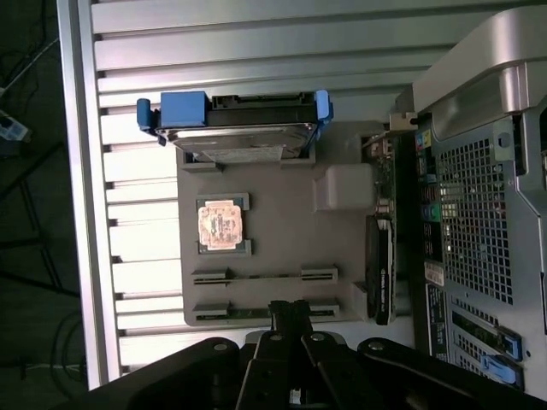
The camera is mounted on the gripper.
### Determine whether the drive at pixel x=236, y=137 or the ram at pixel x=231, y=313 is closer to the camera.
the drive

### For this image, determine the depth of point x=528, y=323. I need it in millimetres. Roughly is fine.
Approximately 201 mm.

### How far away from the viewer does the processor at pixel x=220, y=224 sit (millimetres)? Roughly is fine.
The camera is 334 mm from the processor at pixel x=220, y=224.

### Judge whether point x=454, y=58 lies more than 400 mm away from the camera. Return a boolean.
false

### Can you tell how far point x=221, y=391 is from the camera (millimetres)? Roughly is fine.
It's 96 mm away.

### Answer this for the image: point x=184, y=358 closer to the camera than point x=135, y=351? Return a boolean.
true

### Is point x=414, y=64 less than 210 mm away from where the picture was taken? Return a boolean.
false

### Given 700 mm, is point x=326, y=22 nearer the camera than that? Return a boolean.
true

